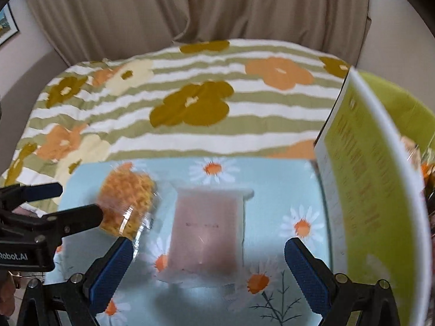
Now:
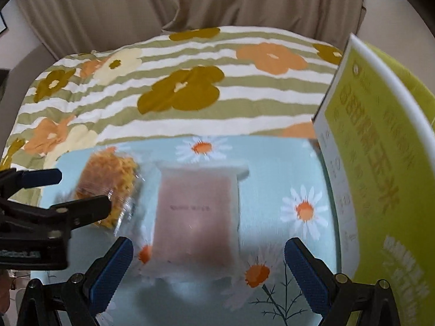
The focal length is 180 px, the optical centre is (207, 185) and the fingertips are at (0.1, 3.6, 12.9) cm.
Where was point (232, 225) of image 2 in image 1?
[237, 240]
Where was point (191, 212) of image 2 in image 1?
[203, 228]
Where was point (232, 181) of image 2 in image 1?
[239, 202]
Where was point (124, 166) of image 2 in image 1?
[143, 184]
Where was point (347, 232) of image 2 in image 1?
[339, 247]
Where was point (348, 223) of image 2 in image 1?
[339, 240]
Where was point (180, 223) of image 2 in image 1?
[193, 237]
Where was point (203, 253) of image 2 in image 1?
[212, 263]
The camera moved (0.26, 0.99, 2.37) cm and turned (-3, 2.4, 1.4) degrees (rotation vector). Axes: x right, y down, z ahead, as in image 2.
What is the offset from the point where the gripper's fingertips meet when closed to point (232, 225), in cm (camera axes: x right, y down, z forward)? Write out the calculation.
Same point in image 1: (237, 240)
Lens distortion: small
Corrected for the turn = (237, 240) rotated by (3, -2.4, -1.4) degrees = (230, 229)
Parallax in y = 229 - 225 = 4 px, too small to triangulate
Depth ~ 12.9 cm
Right of the camera = (x - centre x) * depth / focal length = (232 - 207) * 12.9 / 180 = 1.8 cm
Down from the camera = (y - centre y) * depth / focal length = (225 - 185) * 12.9 / 180 = 2.9 cm
Offset = (right, down, depth) - fingertips = (1.8, 2.9, 12.9) - (0.1, 3.6, 12.9) = (1.7, -0.7, 0.0) cm
Between the fingers? yes
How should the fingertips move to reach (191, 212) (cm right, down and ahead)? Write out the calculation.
Same point in image 1: (203, 228)
Lens distortion: small
Corrected for the turn = (203, 228) rotated by (3, -2.4, -1.4) degrees = (196, 218)
Parallax in y = 218 - 212 = 6 px, too small to triangulate
Depth ~ 12.8 cm
Right of the camera = (x - centre x) * depth / focal length = (191 - 207) * 12.8 / 180 = -1.1 cm
Down from the camera = (y - centre y) * depth / focal length = (212 - 185) * 12.8 / 180 = 1.9 cm
Offset = (right, down, depth) - fingertips = (-1.1, 1.9, 12.8) - (0.1, 3.6, 12.9) = (-1.2, -1.7, -0.1) cm
Between the fingers? maybe
